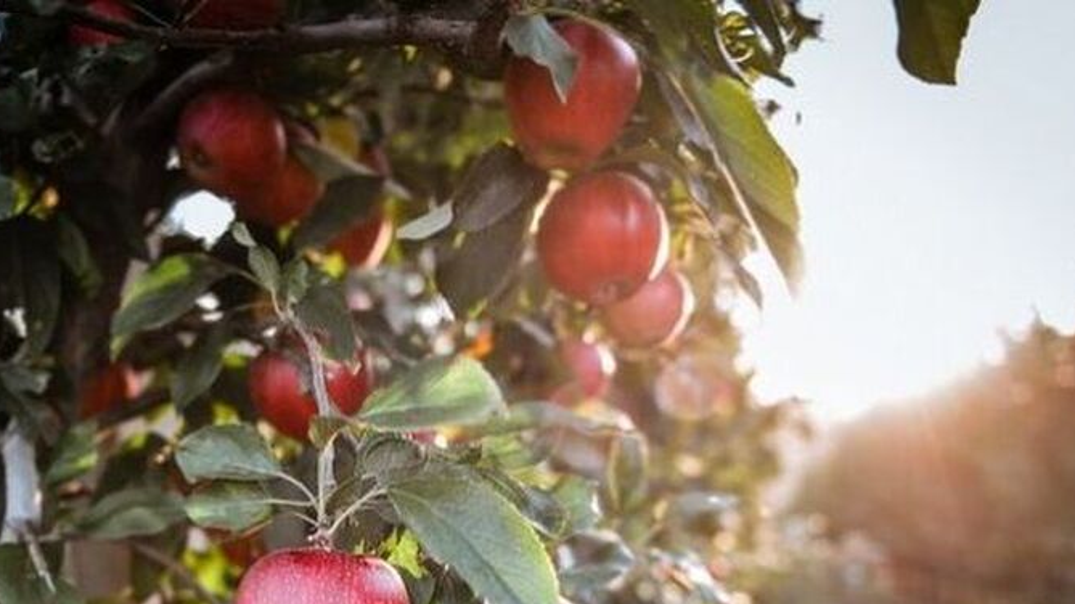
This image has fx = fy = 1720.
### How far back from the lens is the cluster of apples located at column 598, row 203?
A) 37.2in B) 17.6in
A)

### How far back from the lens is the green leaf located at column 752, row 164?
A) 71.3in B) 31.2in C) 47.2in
B)

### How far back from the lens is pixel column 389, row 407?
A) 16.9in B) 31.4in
B)

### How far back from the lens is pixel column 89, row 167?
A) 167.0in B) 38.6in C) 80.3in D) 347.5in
B)

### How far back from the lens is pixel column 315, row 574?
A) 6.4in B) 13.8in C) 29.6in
C)

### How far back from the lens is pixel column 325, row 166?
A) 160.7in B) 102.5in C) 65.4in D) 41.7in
D)

